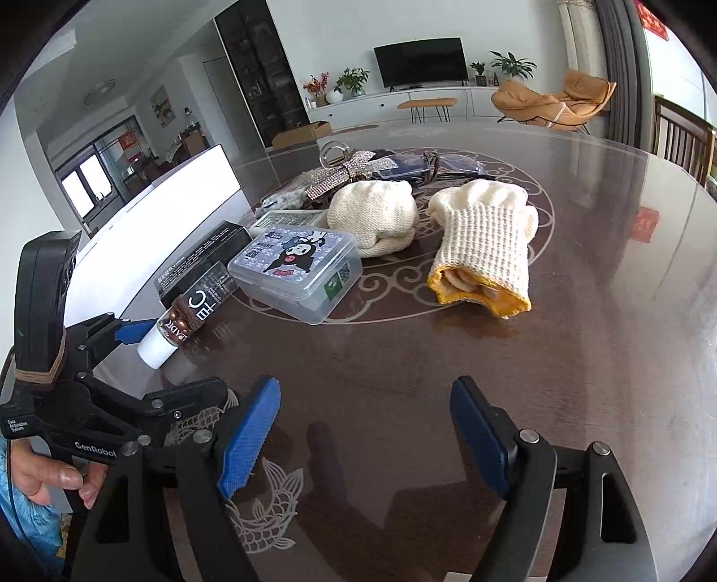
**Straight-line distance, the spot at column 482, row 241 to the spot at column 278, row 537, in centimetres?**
About 17.4 cm

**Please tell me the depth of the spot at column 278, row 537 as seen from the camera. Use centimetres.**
About 8.7 cm

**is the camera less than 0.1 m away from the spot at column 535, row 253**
No

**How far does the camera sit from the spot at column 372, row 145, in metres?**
About 0.393 m

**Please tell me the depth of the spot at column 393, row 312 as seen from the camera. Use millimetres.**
About 158 mm

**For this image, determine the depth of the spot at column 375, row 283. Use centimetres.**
About 17.8 cm

